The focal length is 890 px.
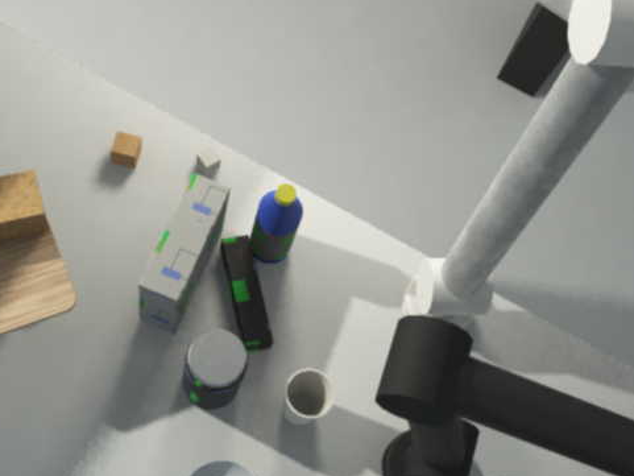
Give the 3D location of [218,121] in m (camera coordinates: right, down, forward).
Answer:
(-0.290, -0.340, 2.596)

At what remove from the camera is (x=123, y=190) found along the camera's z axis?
4.724 feet

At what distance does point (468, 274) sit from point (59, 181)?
0.668 m

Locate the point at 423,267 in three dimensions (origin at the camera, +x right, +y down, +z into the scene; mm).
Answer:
(163, 45, 1367)

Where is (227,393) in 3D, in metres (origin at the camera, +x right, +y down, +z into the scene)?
(-0.126, 0.219, 1.237)

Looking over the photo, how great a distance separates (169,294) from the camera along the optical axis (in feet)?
3.995

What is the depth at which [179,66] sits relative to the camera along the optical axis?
2.648 m

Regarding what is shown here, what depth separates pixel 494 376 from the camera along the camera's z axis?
3.119 ft

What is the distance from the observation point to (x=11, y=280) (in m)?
1.195

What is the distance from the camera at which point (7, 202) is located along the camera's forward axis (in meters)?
1.182

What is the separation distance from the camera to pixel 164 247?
124.4 centimetres

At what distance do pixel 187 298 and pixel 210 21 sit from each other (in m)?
1.597

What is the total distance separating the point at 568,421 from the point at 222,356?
18.69 inches

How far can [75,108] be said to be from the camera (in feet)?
4.869

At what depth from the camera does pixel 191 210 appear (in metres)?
1.274

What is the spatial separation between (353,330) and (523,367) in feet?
0.928
